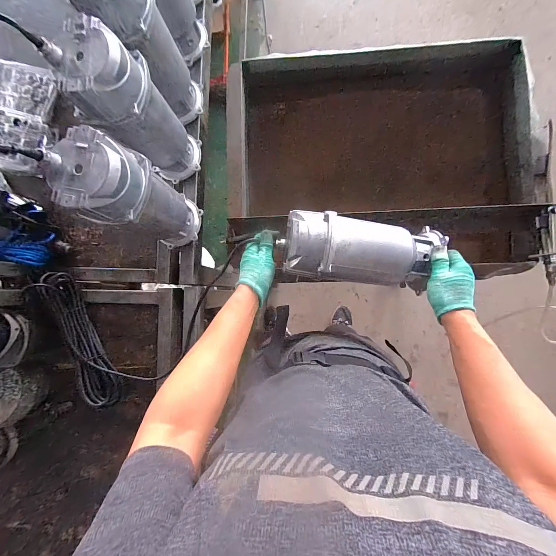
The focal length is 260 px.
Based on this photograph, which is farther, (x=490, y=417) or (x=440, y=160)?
(x=440, y=160)

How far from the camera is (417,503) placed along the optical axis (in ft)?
0.588

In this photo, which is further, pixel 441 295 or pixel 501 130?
pixel 501 130

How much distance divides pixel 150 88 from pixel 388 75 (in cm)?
64.1

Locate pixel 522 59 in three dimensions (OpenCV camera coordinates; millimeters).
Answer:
(597, -535, 625)

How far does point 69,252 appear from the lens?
2.192 feet

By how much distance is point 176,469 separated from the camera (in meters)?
0.281

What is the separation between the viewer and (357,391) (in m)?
0.319

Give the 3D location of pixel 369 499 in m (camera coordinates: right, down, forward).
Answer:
(0.065, 0.159, 0.183)

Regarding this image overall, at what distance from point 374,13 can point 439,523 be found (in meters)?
2.231

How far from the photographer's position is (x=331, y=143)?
0.807 m

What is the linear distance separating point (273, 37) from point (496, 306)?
2.057 m

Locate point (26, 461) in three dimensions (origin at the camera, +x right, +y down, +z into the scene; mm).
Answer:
(-660, 482, 670)

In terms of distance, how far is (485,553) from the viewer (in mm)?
152

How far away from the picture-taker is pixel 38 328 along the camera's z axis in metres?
0.645

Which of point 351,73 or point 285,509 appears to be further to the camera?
point 351,73

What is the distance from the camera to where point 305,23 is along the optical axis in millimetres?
1534

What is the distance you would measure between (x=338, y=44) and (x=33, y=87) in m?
1.618

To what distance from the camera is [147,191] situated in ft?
1.408

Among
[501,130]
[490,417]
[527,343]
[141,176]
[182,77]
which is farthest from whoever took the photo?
[527,343]

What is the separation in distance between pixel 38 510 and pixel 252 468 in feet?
3.049

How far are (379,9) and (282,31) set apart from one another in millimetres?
581

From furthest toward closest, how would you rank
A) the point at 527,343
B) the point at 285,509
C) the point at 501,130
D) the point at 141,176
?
the point at 527,343
the point at 501,130
the point at 141,176
the point at 285,509
